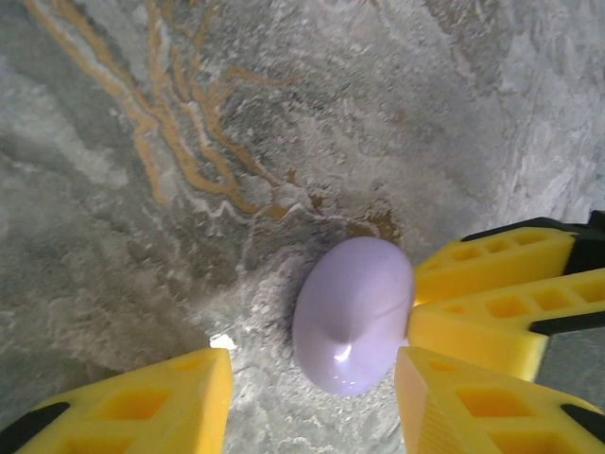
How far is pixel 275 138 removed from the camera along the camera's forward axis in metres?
0.094

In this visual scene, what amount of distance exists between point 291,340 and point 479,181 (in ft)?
0.462

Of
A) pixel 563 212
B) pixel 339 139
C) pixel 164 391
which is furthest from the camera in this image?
pixel 563 212

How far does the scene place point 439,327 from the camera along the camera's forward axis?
111 mm

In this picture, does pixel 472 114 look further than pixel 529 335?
Yes

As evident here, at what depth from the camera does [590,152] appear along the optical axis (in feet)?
1.358

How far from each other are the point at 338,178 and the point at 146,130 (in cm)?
6.0

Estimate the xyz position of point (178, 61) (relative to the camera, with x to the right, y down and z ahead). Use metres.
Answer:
(-0.026, -0.033, 0.073)

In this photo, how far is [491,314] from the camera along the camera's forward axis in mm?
109

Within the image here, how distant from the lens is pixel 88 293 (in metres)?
0.070

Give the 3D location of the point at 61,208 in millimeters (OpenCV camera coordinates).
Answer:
(-43, -3, 64)

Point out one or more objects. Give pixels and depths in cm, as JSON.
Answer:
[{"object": "lavender case", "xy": [351, 314], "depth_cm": 10.1}]

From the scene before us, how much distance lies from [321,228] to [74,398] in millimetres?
74

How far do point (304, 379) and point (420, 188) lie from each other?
87mm

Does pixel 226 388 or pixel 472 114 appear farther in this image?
pixel 472 114

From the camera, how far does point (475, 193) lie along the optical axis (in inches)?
7.73

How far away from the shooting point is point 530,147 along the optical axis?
0.250 meters

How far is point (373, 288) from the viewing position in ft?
0.346
